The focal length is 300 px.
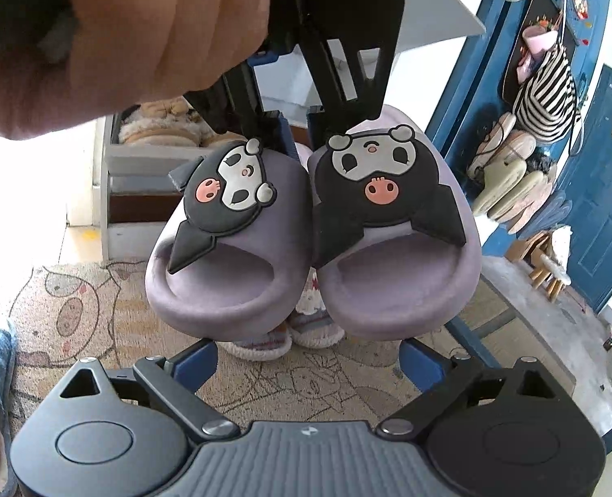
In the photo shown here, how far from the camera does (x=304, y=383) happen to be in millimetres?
434

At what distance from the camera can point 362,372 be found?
492 millimetres

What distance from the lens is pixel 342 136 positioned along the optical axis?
143 millimetres

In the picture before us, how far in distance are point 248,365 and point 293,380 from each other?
7.2cm

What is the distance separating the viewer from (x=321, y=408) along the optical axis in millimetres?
406

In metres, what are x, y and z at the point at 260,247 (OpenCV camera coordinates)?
(-0.019, 0.000, 0.125)

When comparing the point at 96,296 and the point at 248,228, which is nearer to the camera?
the point at 248,228

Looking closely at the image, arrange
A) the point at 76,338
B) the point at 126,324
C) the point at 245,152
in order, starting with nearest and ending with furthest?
the point at 245,152
the point at 76,338
the point at 126,324

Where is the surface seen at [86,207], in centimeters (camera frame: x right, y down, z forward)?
(-47.8, -9.6, 53.1)

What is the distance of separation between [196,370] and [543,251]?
234.1cm

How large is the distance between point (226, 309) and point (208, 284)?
1.6cm

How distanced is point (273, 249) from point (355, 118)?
79mm

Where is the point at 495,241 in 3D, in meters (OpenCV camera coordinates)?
(0.860, -0.044, 1.190)

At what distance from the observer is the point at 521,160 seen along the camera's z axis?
659 millimetres

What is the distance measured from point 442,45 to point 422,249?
0.722m

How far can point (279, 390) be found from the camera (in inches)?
16.15

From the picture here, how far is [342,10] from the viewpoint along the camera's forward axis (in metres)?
0.093

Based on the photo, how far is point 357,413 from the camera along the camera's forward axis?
0.415 meters

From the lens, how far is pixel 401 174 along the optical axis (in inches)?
4.80

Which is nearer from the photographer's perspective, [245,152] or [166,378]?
[166,378]

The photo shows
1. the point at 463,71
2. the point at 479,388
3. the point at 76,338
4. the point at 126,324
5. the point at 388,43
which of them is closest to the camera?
the point at 479,388

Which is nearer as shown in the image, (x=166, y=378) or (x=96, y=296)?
(x=166, y=378)

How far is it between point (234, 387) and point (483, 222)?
103.4 centimetres
